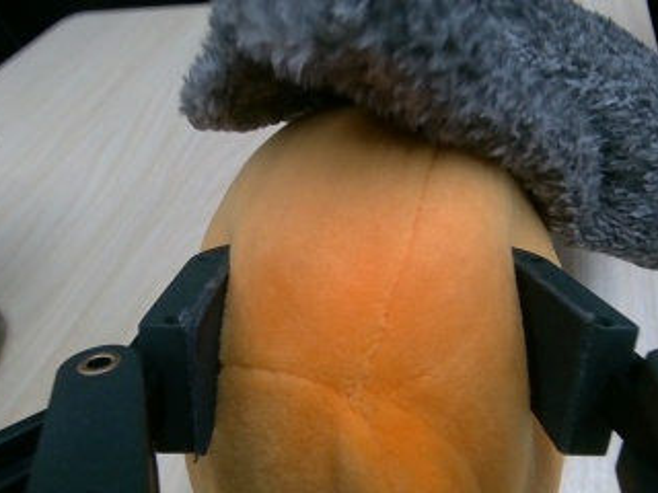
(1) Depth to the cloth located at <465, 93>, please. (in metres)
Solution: Somewhere near 0.095 metres.
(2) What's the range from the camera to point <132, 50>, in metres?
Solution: Roughly 0.437 metres from the viewpoint.
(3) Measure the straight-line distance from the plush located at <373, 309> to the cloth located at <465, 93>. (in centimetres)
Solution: The distance is about 5.2 centimetres.
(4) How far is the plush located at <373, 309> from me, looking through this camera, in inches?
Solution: About 3.0 inches from the camera.
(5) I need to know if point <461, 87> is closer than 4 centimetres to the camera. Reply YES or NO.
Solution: NO.
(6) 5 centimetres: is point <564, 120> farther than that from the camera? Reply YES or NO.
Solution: YES.
